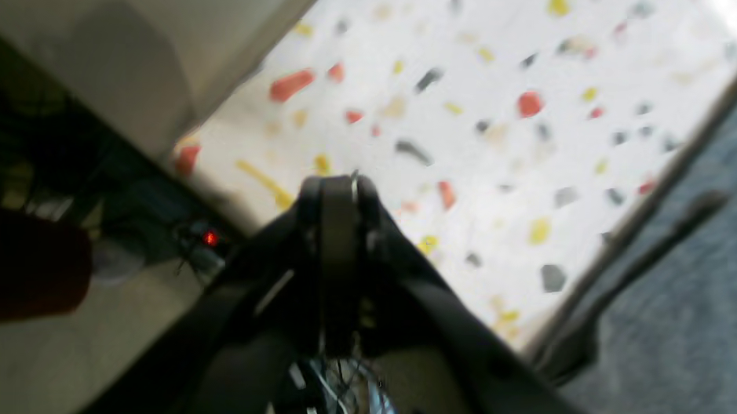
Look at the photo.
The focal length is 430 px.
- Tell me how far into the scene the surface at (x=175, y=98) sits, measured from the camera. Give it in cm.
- The camera is 18.6cm from the surface at (x=175, y=98).
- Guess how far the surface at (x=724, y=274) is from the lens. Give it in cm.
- Approximately 22.2cm.
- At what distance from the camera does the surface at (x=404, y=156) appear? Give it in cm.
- 20.1cm from the camera.
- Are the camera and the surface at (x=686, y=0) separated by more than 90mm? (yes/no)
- Yes
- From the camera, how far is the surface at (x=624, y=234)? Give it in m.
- I'd say 0.216m.
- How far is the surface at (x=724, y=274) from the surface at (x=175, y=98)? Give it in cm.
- Roughly 27.6cm in a straight line.
